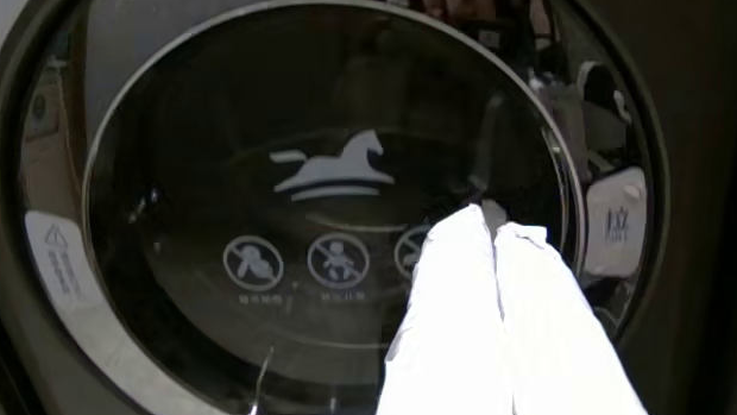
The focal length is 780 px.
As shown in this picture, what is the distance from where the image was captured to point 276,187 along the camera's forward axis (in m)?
0.662

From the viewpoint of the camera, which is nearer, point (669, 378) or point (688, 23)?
point (688, 23)

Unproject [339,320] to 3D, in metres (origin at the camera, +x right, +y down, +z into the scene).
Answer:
(-0.027, 0.107, 0.730)

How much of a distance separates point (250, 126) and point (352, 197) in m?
0.102

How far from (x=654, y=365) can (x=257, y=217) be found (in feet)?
1.343

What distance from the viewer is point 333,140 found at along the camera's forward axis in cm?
63.7

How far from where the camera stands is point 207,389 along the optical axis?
76.1 cm

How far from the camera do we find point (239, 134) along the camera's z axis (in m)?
0.639

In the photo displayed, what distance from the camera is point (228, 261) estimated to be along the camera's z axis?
700 mm

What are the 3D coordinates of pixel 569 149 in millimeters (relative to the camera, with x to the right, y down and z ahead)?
(162, -46, 624)

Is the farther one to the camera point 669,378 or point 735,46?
point 669,378

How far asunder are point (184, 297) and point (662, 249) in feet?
1.424

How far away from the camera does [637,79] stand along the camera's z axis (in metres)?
0.591

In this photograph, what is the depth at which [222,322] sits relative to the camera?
2.428 ft

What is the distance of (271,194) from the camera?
2.179ft

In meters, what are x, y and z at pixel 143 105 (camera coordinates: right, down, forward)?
(-0.173, -0.077, 0.625)

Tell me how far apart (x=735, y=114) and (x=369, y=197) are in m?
0.306

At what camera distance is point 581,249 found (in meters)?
0.664

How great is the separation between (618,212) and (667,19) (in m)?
0.163

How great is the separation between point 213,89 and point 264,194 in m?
0.097
